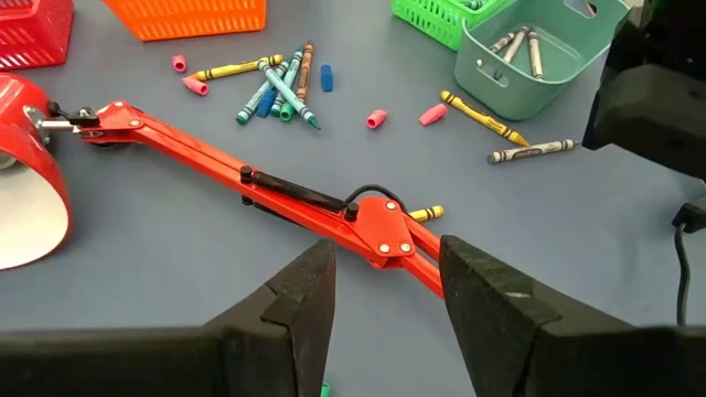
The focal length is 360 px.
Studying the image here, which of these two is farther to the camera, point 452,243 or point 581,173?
point 581,173

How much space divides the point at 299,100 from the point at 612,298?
28.7 cm

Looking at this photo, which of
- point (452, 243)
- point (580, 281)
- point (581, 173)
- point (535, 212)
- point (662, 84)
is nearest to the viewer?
point (452, 243)

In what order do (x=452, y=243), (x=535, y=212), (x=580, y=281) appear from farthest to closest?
(x=535, y=212)
(x=580, y=281)
(x=452, y=243)

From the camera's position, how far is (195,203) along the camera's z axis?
0.28 m

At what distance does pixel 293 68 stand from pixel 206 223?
166 mm

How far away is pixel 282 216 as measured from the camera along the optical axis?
0.27m

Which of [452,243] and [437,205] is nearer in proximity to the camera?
[452,243]

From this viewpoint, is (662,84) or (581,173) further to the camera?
(581,173)

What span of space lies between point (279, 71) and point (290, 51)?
0.04 meters

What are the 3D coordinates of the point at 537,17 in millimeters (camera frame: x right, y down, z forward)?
(200, -193, 381)

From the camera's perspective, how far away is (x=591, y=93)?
354mm

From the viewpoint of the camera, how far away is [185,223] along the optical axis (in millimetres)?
268

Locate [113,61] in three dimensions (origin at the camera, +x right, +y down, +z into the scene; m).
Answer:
(-0.230, -0.131, 0.343)

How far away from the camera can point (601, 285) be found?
26.1cm

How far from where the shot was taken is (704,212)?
0.26 meters

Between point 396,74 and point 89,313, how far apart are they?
0.32 meters

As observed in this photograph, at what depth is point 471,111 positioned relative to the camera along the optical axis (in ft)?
1.07

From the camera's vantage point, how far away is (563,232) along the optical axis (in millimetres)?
280

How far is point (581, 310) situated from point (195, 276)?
0.792 feet

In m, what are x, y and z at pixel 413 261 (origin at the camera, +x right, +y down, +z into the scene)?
(0.039, 0.041, 0.224)

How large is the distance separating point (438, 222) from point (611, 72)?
6.00 inches

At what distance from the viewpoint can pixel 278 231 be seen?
0.27m
